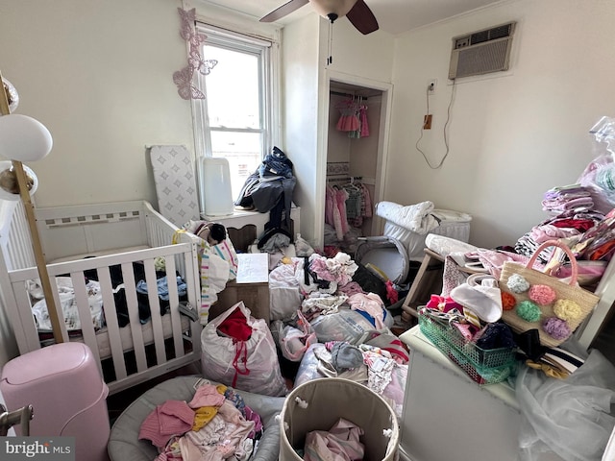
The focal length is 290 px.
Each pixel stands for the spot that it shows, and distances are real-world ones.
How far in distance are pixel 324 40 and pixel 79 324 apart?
2.62 metres

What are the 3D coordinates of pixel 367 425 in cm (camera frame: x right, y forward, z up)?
(24, 116, -78)

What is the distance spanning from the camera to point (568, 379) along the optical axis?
828mm

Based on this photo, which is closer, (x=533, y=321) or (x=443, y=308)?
(x=533, y=321)

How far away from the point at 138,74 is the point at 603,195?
9.85ft

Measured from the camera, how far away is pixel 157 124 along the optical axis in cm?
236

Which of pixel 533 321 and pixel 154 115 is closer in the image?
pixel 533 321

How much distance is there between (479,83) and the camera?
241cm

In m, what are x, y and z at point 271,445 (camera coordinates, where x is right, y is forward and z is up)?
(-0.14, 1.17, -0.86)

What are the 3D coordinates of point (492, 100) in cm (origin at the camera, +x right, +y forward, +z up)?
(148, 235, 104)

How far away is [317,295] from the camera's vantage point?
210cm

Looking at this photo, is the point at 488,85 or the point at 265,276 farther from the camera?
the point at 488,85

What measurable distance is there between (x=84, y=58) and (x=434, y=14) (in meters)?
2.71

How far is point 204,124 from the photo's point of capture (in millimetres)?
2613

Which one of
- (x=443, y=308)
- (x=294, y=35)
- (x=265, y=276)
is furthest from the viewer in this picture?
(x=294, y=35)

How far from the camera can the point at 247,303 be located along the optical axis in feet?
5.85

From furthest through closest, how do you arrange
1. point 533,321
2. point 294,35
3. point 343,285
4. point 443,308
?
point 294,35, point 343,285, point 443,308, point 533,321

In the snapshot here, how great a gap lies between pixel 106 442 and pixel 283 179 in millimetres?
2165

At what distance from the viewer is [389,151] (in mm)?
3195

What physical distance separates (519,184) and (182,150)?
2.72 metres

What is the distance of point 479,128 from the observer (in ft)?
8.07

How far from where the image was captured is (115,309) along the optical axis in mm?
1412

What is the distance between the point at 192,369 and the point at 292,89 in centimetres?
250
